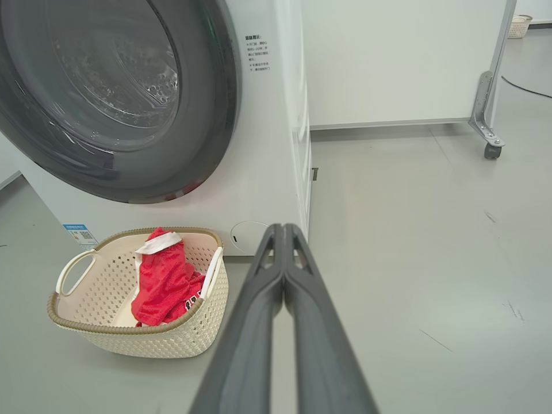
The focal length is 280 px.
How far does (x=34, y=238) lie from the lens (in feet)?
2.879

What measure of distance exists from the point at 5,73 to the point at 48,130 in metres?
0.104

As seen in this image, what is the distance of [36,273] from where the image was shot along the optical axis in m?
0.745

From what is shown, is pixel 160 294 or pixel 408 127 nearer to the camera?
pixel 160 294

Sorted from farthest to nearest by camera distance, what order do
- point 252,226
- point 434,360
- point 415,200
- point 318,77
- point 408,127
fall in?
point 408,127 → point 318,77 → point 415,200 → point 252,226 → point 434,360

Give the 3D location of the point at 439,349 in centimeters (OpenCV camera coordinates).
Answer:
(28.1, 24.5, 46.7)

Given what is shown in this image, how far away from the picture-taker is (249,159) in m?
0.499

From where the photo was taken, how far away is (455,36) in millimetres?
858

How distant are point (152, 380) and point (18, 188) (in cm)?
123.6

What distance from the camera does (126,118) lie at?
0.512 metres

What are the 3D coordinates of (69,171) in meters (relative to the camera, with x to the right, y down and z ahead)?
(-0.386, -0.067, 0.520)

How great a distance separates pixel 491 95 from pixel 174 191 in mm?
1057

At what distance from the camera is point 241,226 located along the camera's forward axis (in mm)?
598

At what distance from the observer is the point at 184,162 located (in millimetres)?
472

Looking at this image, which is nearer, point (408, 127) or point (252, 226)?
point (252, 226)

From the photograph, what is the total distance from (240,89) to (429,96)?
0.822 metres

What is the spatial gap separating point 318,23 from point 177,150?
0.688 meters

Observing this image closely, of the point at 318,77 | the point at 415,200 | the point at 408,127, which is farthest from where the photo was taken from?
the point at 408,127

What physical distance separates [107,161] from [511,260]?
84.2cm

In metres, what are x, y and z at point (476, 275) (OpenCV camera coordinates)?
(0.419, 0.141, 0.578)

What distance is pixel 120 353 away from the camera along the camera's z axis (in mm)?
505

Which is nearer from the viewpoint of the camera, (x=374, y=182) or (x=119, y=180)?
(x=119, y=180)

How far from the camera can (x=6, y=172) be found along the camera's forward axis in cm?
112.0
